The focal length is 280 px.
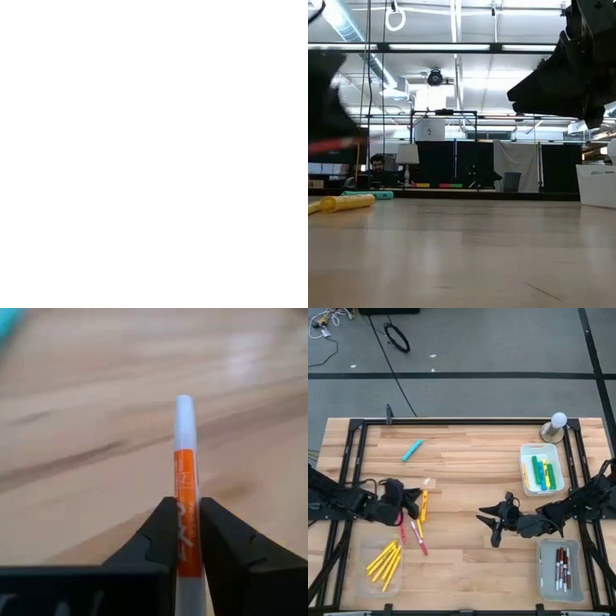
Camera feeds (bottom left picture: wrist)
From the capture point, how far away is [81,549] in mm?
148

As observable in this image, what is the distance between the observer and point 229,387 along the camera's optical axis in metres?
0.276

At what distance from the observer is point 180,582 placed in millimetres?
84

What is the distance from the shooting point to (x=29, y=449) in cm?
17.4

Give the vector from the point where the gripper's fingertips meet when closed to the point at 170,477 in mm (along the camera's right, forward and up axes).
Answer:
(-3, 83, 10)

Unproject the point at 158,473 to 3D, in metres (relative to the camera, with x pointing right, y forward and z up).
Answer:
(0.003, 0.190, -0.008)

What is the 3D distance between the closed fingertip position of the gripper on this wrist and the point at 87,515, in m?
0.074

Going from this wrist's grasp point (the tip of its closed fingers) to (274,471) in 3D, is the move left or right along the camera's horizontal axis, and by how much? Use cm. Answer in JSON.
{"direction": "right", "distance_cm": 8.5}

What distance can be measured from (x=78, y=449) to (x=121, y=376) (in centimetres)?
8.8

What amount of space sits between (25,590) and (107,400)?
195mm

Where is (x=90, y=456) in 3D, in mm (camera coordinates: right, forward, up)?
(-41, 183, 4)

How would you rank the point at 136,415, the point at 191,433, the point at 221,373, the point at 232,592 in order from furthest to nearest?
the point at 221,373, the point at 136,415, the point at 191,433, the point at 232,592

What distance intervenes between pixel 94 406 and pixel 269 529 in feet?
0.506

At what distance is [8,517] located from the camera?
147 mm

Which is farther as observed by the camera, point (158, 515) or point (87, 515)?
point (87, 515)

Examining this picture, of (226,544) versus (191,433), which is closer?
(226,544)

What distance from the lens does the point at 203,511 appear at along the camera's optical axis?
0.091 metres

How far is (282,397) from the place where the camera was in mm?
295

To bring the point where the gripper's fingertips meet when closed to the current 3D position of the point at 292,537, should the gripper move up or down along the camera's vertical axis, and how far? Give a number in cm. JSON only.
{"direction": "down", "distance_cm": 3.3}

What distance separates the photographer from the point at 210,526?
0.082 meters

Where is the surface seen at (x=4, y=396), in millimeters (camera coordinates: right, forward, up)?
(-101, 192, 45)

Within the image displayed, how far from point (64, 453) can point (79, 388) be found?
0.209 feet

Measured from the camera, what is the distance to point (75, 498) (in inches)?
6.44

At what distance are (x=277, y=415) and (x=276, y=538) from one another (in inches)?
5.40

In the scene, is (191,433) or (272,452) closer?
(191,433)

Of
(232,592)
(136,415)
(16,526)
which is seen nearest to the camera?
(232,592)

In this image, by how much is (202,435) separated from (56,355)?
0.137 metres
